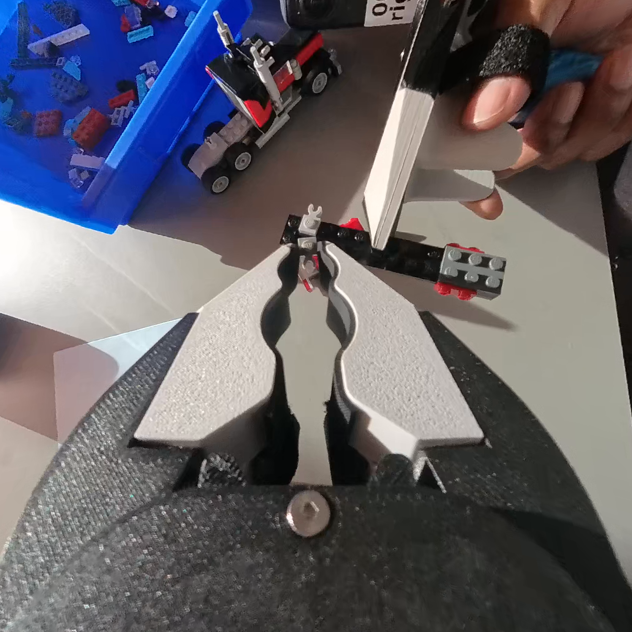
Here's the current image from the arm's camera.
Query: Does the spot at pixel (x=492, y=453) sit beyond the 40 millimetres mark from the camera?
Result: yep
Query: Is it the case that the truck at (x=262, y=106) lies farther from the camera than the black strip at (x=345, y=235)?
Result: yep
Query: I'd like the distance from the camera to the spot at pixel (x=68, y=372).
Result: about 273 millimetres
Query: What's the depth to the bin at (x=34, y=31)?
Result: about 302 millimetres
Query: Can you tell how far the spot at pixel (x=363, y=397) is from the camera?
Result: about 74 millimetres
